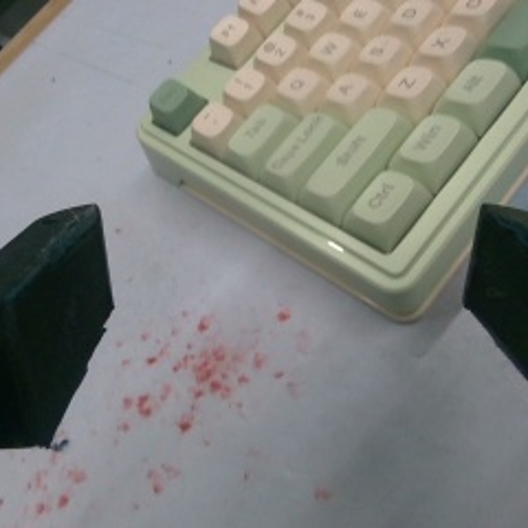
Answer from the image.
Q1. Relative to the keyboard at <359, 115>, how far left/right, up/down and forward/back is the Ctrl key at <388, 207>, using the camera's directions? Give it in metres.
A1. right 0.003m, down 0.034m, back 0.025m

Q2. Is the Ctrl key more than 0.0073m wide?
A2. yes

